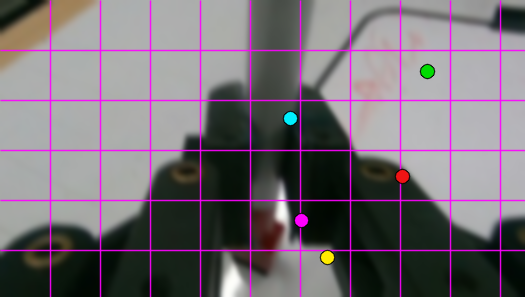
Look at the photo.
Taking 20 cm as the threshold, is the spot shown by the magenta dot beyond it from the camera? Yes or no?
No.

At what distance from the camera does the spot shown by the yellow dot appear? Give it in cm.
13.8

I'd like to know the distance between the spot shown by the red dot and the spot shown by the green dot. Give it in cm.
14.0

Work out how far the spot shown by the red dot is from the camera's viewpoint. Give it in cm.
7.5

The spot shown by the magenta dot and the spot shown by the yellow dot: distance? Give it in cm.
5.9

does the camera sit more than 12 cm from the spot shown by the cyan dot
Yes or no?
No.

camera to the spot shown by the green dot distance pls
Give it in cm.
19.6

